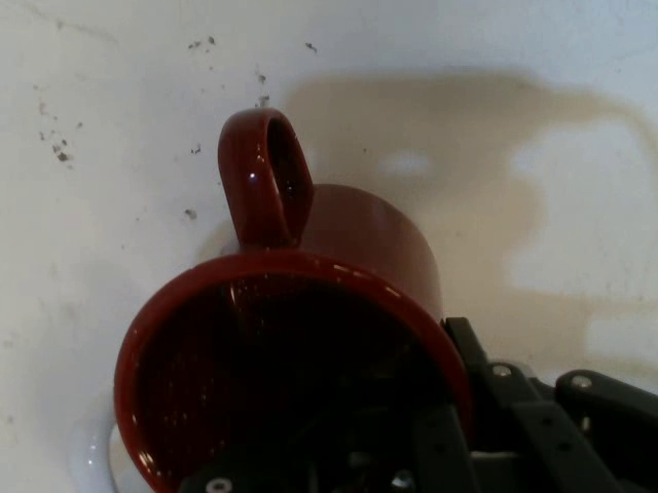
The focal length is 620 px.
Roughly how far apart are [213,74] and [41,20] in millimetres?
77

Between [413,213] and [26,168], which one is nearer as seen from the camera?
[413,213]

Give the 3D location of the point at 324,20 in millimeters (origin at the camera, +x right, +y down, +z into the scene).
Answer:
(-2, -86, 238)

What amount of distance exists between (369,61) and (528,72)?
5.8cm

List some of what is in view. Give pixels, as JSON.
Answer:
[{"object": "red mug", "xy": [297, 359]}]

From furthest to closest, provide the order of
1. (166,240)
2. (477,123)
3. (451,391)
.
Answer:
(166,240)
(477,123)
(451,391)

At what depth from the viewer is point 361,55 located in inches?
9.38

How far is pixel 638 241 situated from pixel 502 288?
5.2cm

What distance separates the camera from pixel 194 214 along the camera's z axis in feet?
0.886

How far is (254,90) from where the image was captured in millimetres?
251

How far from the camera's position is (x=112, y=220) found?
27.9 centimetres

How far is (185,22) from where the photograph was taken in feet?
0.815

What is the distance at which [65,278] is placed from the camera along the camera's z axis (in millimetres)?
292

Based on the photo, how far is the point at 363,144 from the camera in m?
0.246

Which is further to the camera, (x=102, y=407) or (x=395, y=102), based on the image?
(x=102, y=407)

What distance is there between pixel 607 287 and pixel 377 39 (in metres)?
0.129

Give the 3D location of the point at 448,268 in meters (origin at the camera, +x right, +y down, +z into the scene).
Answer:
(0.049, 0.009, 0.253)

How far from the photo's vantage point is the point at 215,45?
249 millimetres
